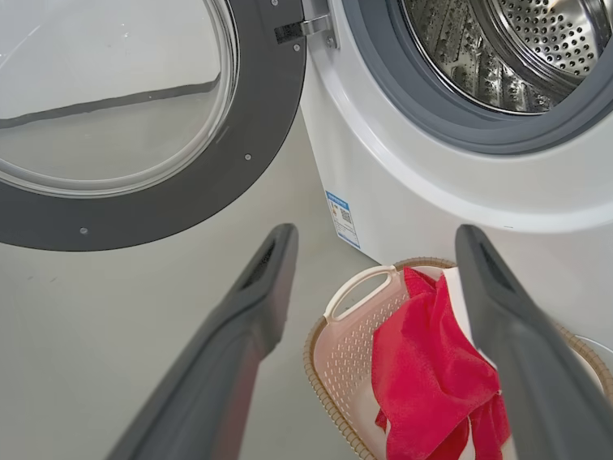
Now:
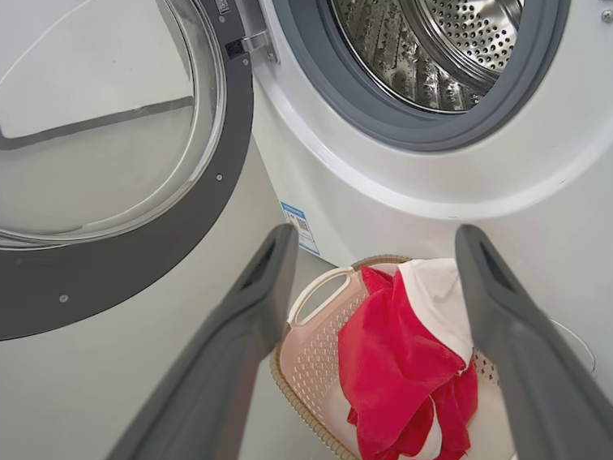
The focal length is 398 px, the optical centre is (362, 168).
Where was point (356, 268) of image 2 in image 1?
[398, 267]
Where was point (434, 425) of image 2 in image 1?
[468, 445]
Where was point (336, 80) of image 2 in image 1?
[396, 71]
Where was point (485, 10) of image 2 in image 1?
[560, 5]
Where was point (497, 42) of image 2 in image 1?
[570, 40]
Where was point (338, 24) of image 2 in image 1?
[403, 12]
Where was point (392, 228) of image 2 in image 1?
[441, 230]
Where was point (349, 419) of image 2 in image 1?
[378, 421]
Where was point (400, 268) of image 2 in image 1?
[444, 273]
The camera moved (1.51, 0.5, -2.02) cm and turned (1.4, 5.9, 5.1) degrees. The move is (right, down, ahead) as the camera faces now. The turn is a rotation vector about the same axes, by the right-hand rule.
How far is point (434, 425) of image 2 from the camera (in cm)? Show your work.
Same point in image 1: (468, 445)
Lens distortion: small
Corrected for the turn = (468, 445) rotated by (-1.4, -5.9, -5.1) degrees = (451, 444)
Disparity in y = 444 - 425 = 19 px
Pixels from centre = 444 - 168 = 276 px
Depth = (focal length * move down - pixels from centre * move ahead) / disparity = (398 * 0.5 - 276 * (-2.02)) / 19 = (199 - (-557.52)) / 19 = 756.52 / 19 = 39.8 cm
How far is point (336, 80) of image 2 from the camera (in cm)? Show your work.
Same point in image 1: (396, 71)
Lens distortion: small
Corrected for the turn = (396, 71) rotated by (-1.4, -5.9, -5.1) degrees = (347, 81)
Disparity in x = 347 - 336 = 11 px
Pixels from centre = 347 - 362 = -15 px
Depth = (focal length * move right - pixels from centre * move ahead) / disparity = (398 * 1.51 - (-15) * (-2.02)) / 11 = (600.98 - 30.3) / 11 = 570.68 / 11 = 51.9 cm
